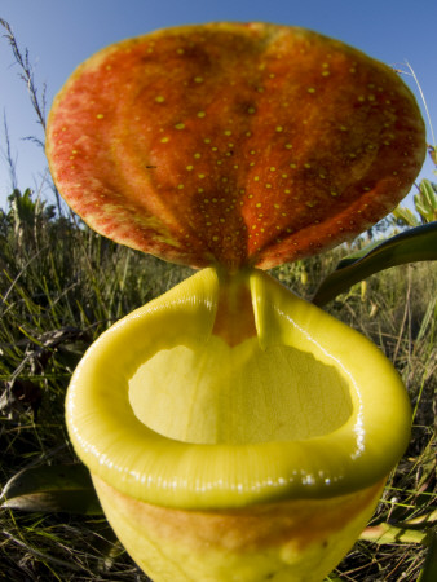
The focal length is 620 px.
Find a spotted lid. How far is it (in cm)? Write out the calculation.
Location: (233, 142)
Edges: (47, 145), (424, 142)
Size in the image = sqrt((424 - 47)^2 + (145 - 142)^2) = 377 px
Actual size ≈ 6.3 cm
Depth = focal length * actual size / size in the image = 620 * 6.3 / 377 = 10.4 cm
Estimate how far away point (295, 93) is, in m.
0.10
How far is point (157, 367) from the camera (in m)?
0.12
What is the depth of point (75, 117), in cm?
9.9
